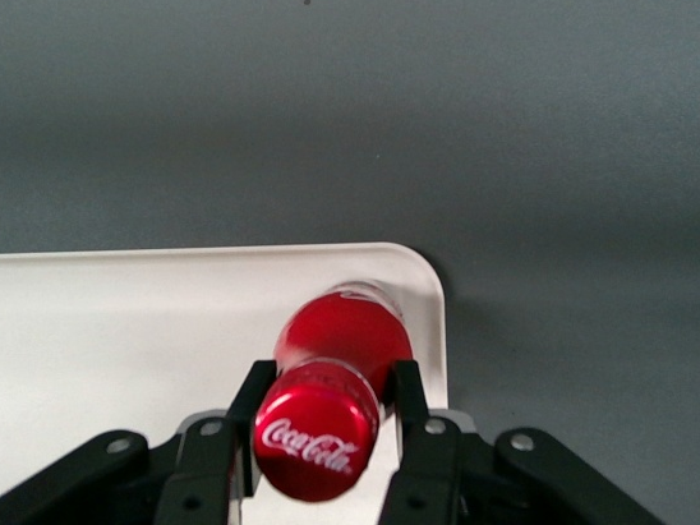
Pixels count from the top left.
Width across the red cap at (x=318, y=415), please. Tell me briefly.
The red cap at (x=318, y=415) is roughly 0.026 meters across.
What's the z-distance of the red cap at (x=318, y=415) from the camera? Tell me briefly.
Along the camera's viewing axis, the red cap at (x=318, y=415) is 0.107 meters out.
